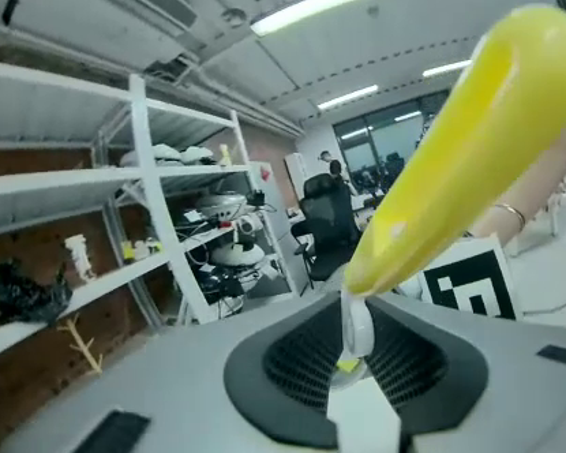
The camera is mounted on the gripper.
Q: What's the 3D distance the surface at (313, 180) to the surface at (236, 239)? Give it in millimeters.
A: Just about 943 mm.
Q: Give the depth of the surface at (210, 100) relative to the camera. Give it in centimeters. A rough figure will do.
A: 233 cm, roughly.
